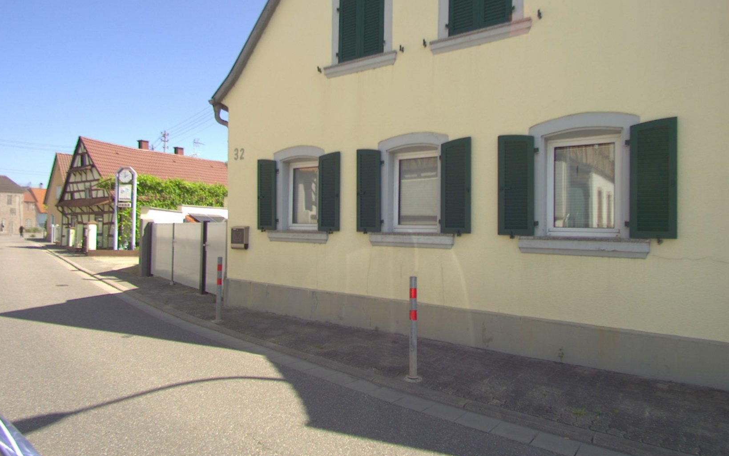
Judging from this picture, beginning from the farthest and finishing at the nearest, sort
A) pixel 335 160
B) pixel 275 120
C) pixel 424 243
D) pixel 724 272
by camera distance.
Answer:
pixel 275 120
pixel 335 160
pixel 424 243
pixel 724 272

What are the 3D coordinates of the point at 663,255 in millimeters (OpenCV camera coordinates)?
(3027, 267, 4527)

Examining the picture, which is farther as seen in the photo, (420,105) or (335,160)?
(335,160)

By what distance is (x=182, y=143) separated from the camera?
36.0 metres

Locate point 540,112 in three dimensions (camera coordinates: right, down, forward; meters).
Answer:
(2.06, -1.32, 5.18)

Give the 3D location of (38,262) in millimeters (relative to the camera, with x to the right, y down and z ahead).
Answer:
(-11286, 1155, 15277)

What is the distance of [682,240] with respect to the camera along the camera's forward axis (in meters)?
4.46

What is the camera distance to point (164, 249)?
12.0m

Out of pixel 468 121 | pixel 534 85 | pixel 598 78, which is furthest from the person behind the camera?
pixel 468 121

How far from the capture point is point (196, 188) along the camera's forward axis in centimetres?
2698

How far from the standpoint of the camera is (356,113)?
6.67 meters

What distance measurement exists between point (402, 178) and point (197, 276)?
5904 millimetres

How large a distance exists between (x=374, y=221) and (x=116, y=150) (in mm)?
30075

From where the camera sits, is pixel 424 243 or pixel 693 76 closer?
pixel 693 76

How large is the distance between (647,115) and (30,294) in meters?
9.84

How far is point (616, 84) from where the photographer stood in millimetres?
4759

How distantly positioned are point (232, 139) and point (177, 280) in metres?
4.42

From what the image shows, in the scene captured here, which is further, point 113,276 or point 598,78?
point 113,276

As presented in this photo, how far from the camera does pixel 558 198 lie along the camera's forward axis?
17.6ft

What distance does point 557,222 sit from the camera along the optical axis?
5.04 metres

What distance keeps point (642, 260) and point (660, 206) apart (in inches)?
22.2

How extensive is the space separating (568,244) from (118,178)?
22555 mm

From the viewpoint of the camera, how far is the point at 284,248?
24.5 feet
